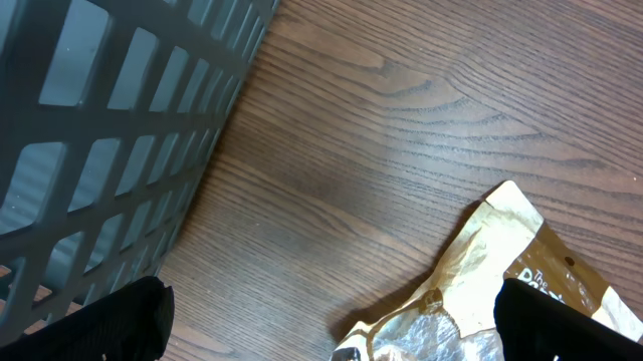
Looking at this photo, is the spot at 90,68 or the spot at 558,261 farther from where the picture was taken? the spot at 558,261
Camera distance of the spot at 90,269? about 0.135 m
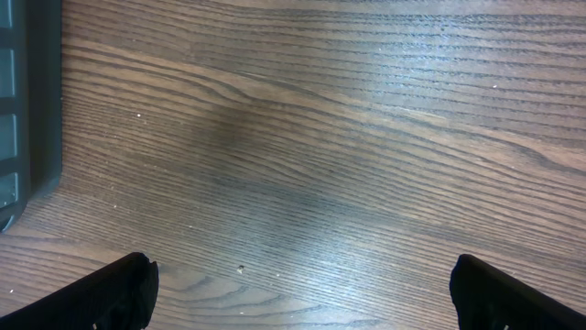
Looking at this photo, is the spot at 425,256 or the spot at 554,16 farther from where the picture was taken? the spot at 425,256
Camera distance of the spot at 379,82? about 0.190 m
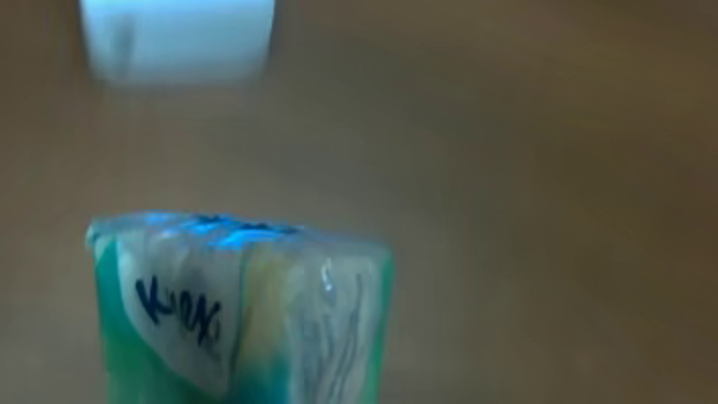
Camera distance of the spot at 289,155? about 0.343 m
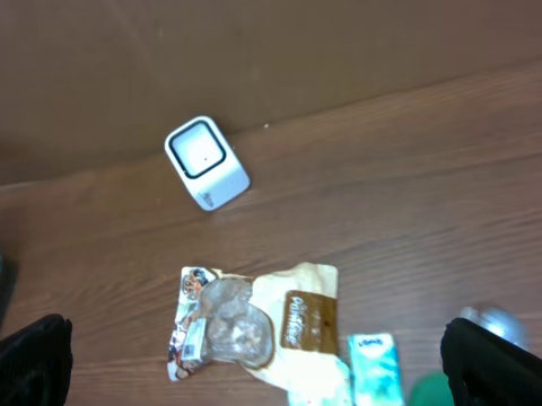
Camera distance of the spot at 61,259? about 0.648 m
